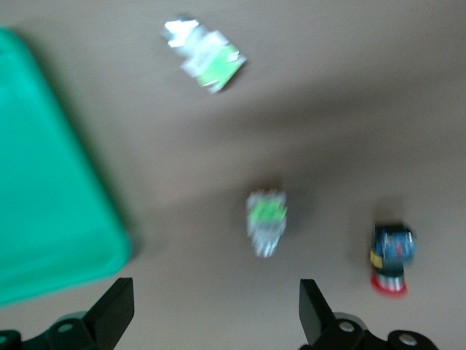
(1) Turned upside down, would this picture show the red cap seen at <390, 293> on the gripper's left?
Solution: yes
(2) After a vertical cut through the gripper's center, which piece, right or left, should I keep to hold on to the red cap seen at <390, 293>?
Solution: right
